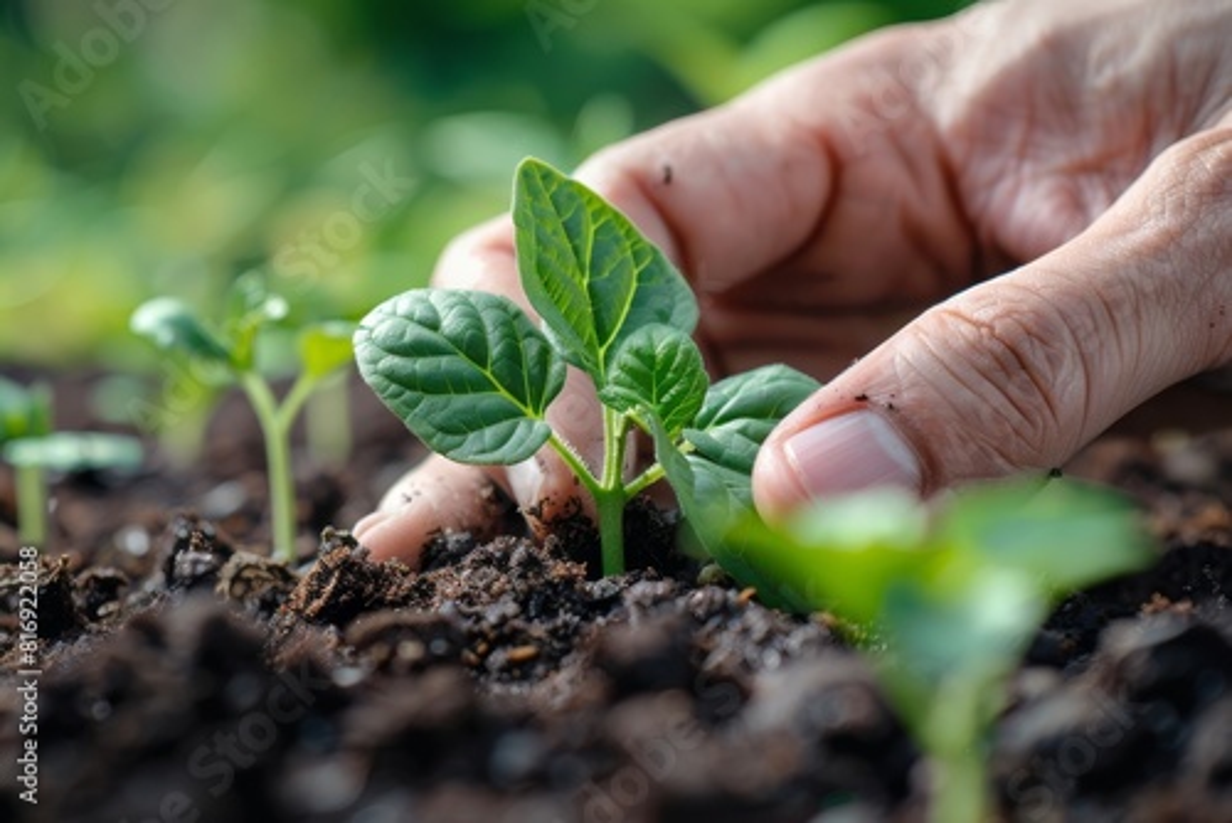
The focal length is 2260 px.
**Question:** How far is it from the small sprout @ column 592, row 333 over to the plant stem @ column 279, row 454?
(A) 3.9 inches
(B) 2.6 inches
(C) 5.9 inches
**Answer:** A

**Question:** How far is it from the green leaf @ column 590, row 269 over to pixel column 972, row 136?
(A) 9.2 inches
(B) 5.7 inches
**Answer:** B

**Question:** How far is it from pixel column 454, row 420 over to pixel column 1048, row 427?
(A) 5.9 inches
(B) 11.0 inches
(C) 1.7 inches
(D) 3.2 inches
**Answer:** D

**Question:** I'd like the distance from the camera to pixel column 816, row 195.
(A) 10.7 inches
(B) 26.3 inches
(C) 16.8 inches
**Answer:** C

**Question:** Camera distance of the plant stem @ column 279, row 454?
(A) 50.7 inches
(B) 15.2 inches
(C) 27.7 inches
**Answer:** B

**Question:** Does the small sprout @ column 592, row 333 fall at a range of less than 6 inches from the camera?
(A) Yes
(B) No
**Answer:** B

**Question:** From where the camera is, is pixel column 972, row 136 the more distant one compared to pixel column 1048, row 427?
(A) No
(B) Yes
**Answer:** B

